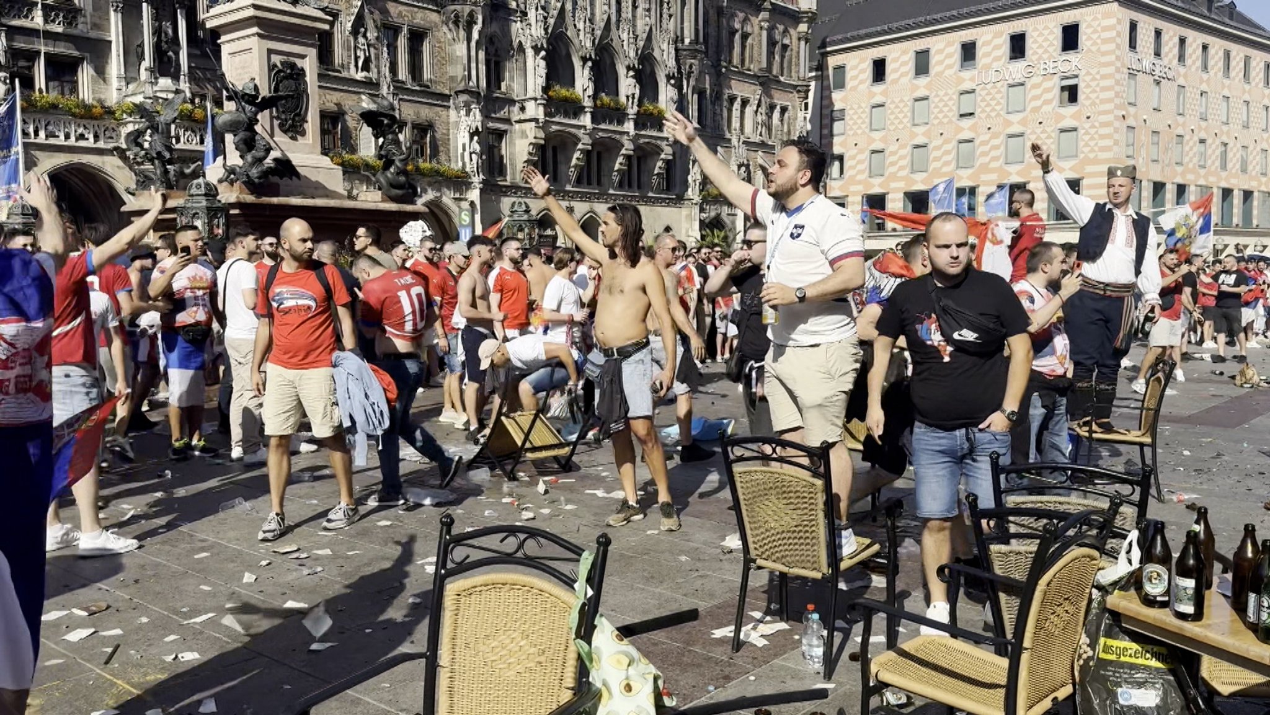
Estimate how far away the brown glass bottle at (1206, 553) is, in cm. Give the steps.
Edge pixels: (1196, 508), (1212, 583)
Physical size ≈ 26.5 cm
Apparent size = √((1212 - 1196)² + (583 - 508)²) = 77 px
Focal length ≈ 1050 px
Distance from the camera = focal length × physical size / apparent size = 1050 × 26.5 / 77 = 361.4 cm
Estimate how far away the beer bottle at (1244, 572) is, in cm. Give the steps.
Edge pixels: (1252, 523), (1235, 611)
Physical size ≈ 30.2 cm
Apparent size = √((1252 - 1235)² + (611 - 523)²) = 90 px
Distance from the camera = focal length × physical size / apparent size = 1050 × 30.2 / 90 = 352.3 cm
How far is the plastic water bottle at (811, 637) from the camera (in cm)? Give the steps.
Edge pixels: (812, 604), (808, 667)
Physical size ≈ 29.5 cm
Apparent size = √((812 - 808)² + (667 - 604)²) = 63 px
Distance from the camera = focal length × physical size / apparent size = 1050 × 29.5 / 63 = 491.7 cm
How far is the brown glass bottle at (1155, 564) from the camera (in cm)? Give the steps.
Edge pixels: (1158, 520), (1152, 607)
Physical size ≈ 28.9 cm
Apparent size = √((1158 - 1152)² + (607 - 520)²) = 87 px
Distance from the camera = focal length × physical size / apparent size = 1050 × 28.9 / 87 = 348.8 cm
